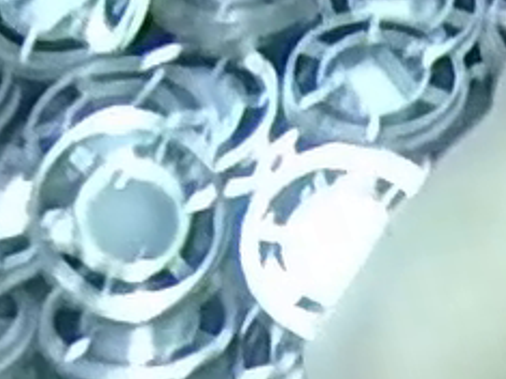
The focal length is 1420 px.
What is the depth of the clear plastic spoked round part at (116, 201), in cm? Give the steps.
Endpoints: (126, 106), (126, 323)
True size: about 4.4 cm
Apparent size = 323 - 106 = 217 px
Depth = focal length * true size / apparent size = 1420 * 4.4 / 217 = 28.8 cm
